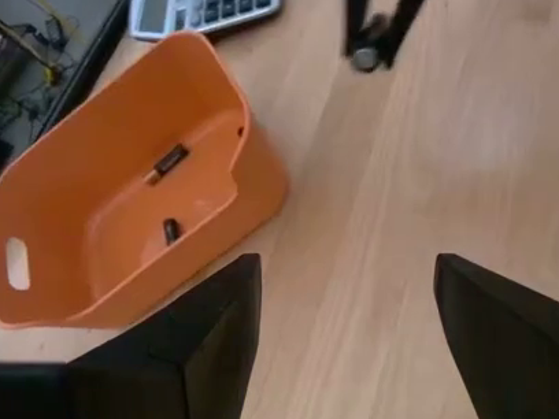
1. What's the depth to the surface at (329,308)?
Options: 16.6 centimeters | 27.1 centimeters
27.1 centimeters
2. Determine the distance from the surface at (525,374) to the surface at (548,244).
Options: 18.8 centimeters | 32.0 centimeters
18.8 centimeters
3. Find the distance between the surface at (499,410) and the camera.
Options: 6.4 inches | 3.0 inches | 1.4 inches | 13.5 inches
3.0 inches
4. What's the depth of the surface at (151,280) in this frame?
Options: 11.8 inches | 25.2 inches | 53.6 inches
11.8 inches
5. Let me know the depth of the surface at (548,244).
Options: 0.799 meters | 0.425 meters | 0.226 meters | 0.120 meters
0.226 meters
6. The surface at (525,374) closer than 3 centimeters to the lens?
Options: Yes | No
No
